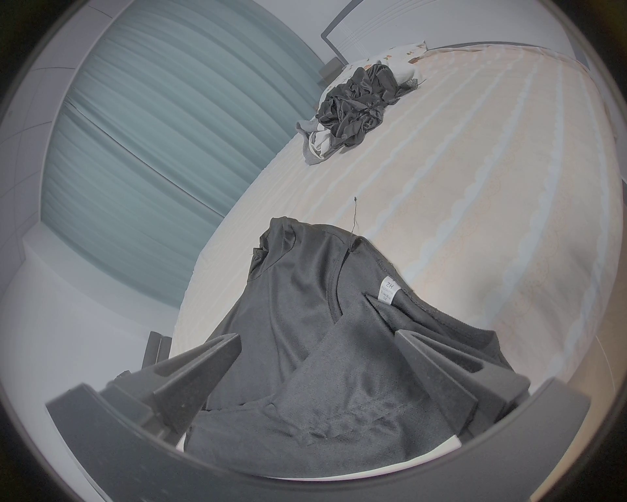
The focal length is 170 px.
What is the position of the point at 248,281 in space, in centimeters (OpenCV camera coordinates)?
(-14.5, 6.7, 35.8)

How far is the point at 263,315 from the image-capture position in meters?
0.266

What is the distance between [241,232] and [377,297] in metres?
0.605

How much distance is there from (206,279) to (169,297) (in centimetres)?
200.1

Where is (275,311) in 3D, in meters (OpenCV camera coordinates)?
(-0.058, 0.093, 0.248)

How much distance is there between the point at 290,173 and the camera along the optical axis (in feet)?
1.925

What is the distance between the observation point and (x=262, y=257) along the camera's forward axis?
36.7 centimetres

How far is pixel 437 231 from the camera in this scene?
5.92 inches

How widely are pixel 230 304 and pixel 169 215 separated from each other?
1.668m

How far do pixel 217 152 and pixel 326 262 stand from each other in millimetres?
1611

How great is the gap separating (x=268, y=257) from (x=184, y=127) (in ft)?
5.256

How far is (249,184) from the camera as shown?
59.77 inches

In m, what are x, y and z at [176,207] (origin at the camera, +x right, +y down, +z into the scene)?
(-1.366, -0.434, 1.371)

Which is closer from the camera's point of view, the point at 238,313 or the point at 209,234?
the point at 238,313

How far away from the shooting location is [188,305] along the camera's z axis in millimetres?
811

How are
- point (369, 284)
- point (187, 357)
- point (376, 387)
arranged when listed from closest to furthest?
point (187, 357)
point (376, 387)
point (369, 284)

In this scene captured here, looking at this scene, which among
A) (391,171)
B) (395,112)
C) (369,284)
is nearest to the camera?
(369,284)

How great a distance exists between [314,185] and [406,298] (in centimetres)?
33.1

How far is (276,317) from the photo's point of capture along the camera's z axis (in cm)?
24.1

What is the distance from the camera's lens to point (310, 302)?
0.213 metres

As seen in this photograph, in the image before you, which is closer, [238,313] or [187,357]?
[187,357]

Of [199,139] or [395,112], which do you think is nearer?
[395,112]

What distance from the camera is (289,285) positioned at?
0.852ft
